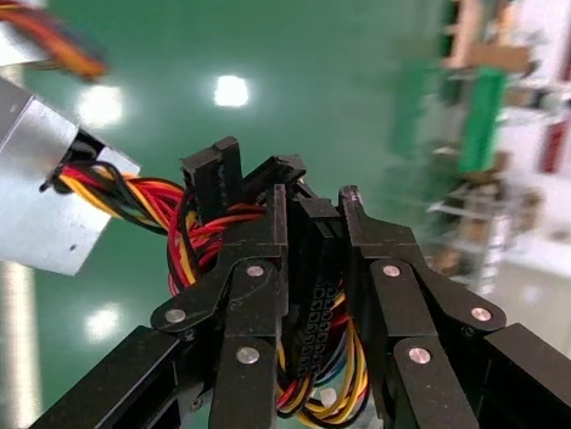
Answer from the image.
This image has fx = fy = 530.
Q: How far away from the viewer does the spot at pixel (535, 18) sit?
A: 5741 mm from the camera.
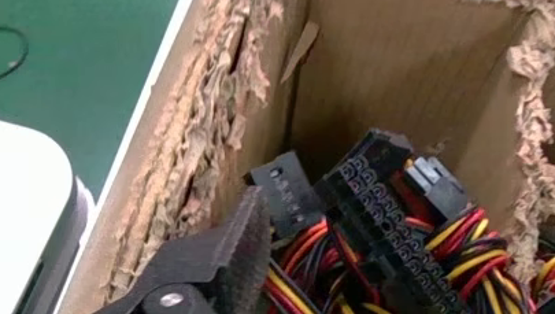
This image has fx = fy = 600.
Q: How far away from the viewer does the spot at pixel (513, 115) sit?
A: 209 mm from the camera.
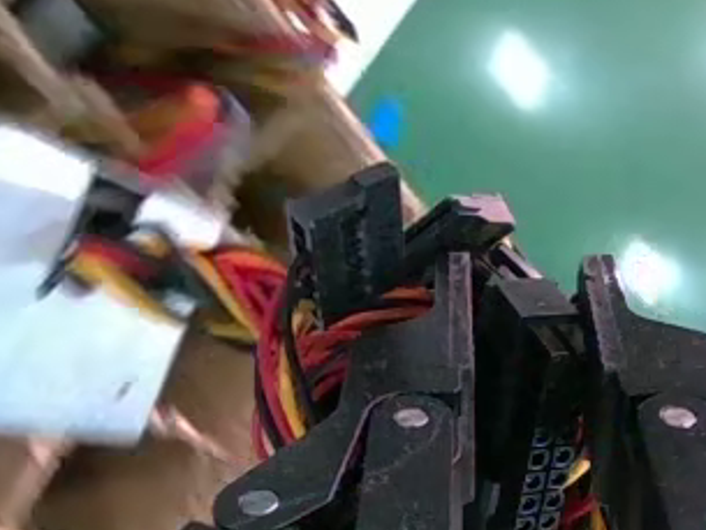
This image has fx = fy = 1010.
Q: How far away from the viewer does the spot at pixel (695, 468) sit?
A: 98 mm from the camera.
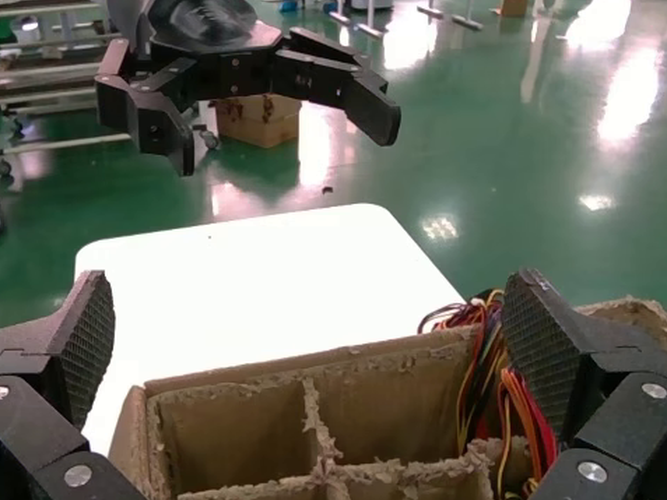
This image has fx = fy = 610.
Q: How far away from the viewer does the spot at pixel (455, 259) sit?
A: 1767 mm from the camera.
